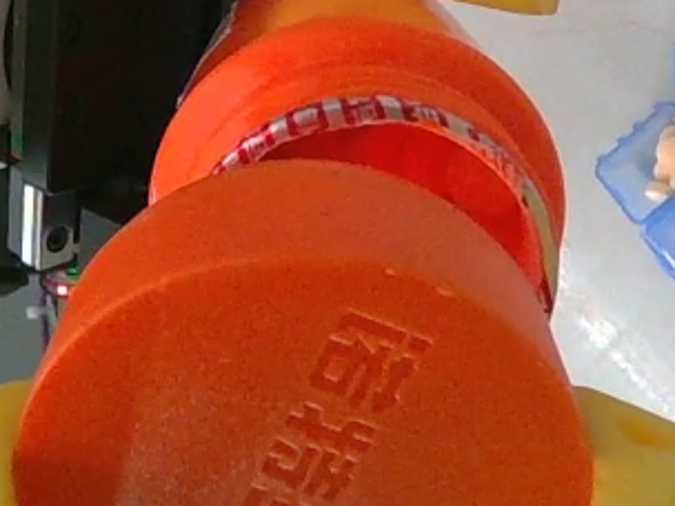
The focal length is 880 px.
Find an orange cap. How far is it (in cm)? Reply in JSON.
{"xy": [298, 442], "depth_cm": 7.0}
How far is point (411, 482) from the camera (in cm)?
7.1
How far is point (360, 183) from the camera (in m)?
0.08
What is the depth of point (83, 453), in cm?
7.3
